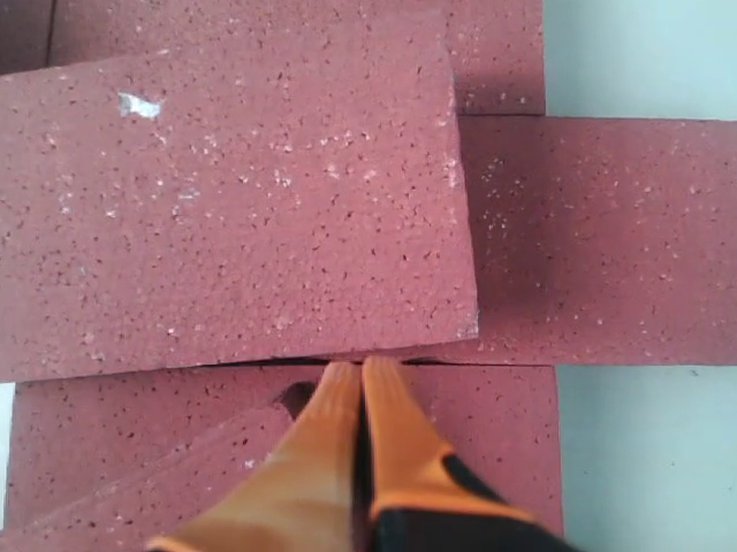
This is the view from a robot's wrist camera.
> Along the line the hand is pointing, how far ahead of the fingertips does the raised brick located at [230, 196] lie? I need it in centimetres.
about 10.1 centimeters
> Relative to the gripper's current aim, how far over and up or down is the raised brick located at [230, 196]? I need it in centimetres.
4.8 centimeters to the left, 1.9 centimeters up
